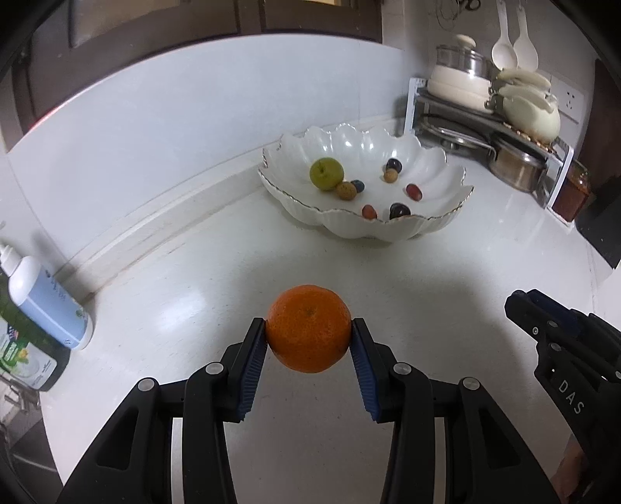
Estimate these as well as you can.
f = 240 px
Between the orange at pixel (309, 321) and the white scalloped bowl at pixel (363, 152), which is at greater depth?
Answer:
white scalloped bowl
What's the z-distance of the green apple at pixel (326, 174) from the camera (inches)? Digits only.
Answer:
11.9
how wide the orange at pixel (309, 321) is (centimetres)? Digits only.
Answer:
4.0
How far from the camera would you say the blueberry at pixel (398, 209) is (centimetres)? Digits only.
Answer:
26.7
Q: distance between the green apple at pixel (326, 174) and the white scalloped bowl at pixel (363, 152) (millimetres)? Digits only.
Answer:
127
